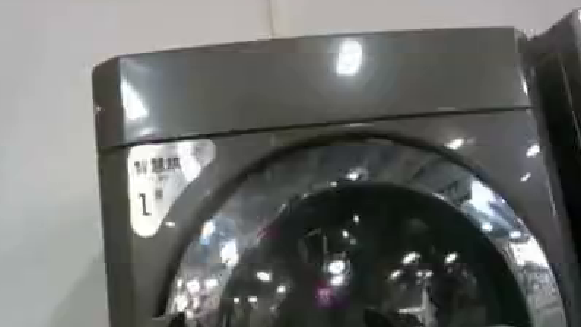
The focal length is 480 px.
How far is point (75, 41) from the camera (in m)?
1.460
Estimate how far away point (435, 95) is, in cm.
70.0
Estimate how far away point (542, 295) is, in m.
0.666
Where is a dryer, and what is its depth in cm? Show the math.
Pixel: (326, 181)
Opposite edges: (103, 211), (550, 181)
Size in the image = √((550 − 103)² + (211 − 181)²) = 448 px
Actual size ≈ 64.5 cm
Distance from the camera = focal length × actual size / size in the image = 480 × 64.5 / 448 = 69.1 cm
